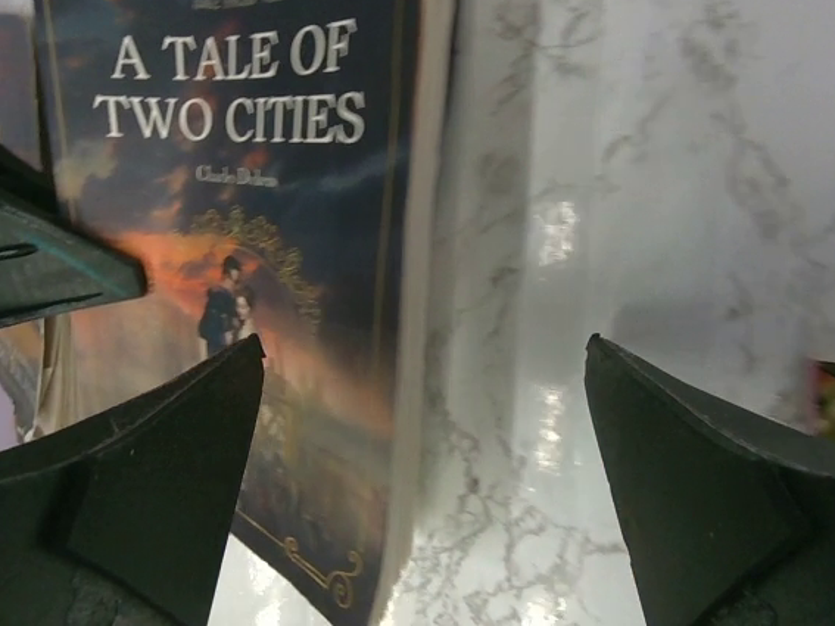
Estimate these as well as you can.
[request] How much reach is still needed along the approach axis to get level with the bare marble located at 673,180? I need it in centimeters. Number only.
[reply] 2.8
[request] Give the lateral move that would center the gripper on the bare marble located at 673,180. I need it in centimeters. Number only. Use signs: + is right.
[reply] 6.2
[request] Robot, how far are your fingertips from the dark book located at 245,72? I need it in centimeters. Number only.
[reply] 9.9
